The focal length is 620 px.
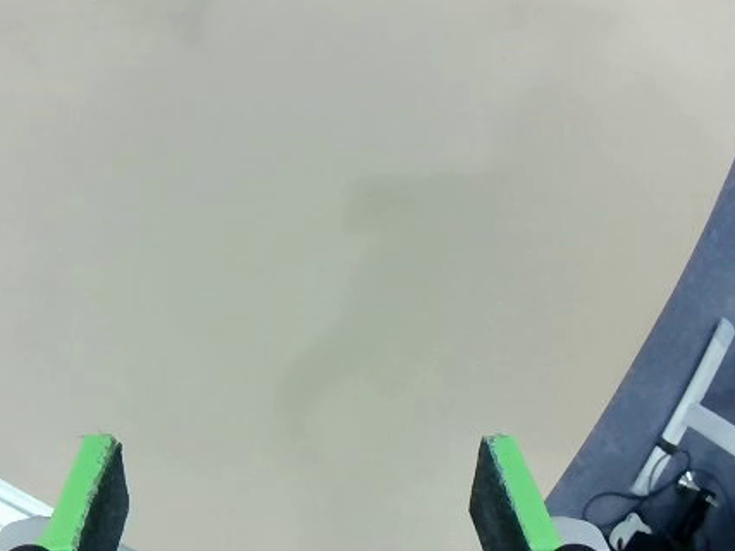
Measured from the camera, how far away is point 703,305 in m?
1.272

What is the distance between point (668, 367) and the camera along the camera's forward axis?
4.216 feet

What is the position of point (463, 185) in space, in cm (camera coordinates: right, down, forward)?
(5.7, -5.3, 36.4)

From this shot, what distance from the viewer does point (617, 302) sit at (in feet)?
1.292

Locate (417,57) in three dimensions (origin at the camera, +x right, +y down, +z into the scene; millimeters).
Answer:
(31, -127, 349)

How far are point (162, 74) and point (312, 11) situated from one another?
0.304 ft

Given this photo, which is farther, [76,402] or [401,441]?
[401,441]

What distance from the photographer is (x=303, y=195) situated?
1.146 feet

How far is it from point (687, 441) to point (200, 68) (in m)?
1.418

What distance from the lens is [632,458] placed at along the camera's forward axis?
131.4 cm

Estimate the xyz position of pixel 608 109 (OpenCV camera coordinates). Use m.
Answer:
(0.157, -0.107, 0.374)

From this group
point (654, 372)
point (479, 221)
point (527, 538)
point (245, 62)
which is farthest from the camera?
point (654, 372)

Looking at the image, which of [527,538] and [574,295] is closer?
[527,538]

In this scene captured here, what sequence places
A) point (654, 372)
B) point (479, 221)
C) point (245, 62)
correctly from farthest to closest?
point (654, 372)
point (479, 221)
point (245, 62)

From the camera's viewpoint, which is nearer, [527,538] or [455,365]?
[527,538]

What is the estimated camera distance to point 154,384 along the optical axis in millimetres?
349

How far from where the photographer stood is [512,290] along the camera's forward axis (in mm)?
379

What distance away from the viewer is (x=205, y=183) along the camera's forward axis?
33.9 cm

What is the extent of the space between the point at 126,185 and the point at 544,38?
26.7 cm

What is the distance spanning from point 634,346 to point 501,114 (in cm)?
18.1

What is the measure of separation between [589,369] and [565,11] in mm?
232

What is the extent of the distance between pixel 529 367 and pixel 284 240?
17.4 cm

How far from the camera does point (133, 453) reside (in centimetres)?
35.2
